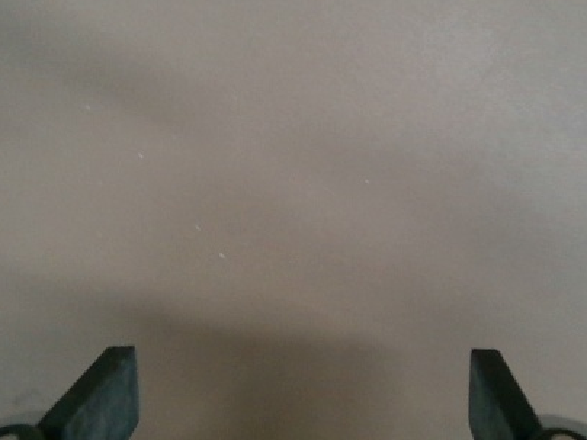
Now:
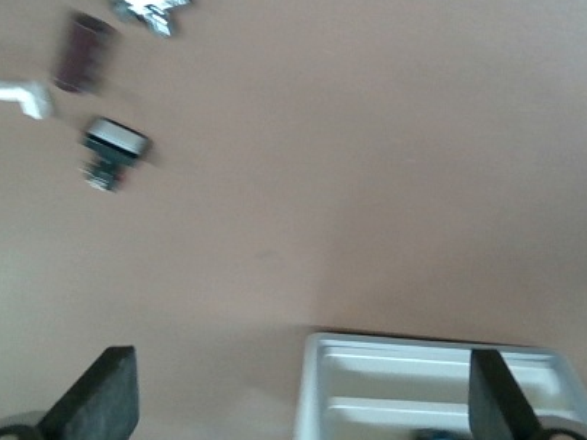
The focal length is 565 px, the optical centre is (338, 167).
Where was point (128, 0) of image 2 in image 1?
out of view
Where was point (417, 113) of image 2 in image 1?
[224, 191]
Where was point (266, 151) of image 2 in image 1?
[9, 252]
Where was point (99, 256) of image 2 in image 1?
out of view
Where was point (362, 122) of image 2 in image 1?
[147, 206]
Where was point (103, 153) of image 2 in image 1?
out of view
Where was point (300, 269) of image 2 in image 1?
hidden
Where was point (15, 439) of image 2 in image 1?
on the gripper
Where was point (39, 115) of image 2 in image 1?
out of view
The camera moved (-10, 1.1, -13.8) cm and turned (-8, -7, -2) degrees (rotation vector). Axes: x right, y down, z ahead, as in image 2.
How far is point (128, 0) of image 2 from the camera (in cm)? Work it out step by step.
Same point in image 1: out of view, so can't triangulate
Depth ≈ 44.4 cm
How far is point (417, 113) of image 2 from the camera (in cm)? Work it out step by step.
Same point in image 1: (224, 191)
Lens distortion: small
Without the rotation = (224, 191) rotated by (8, 7, 2) degrees = (295, 109)
Shift in x = 295 - 417 = -122 px
Pixels from centre = 295 - 338 = -43 px
Depth = (focal length · move right - pixels from centre · move ahead) / shift = (565 · (-10) - (-43) · (-13.8)) / (-122) = (-5650 - 593.4) / (-122) = -6243.4 / (-122) = 51.2 cm
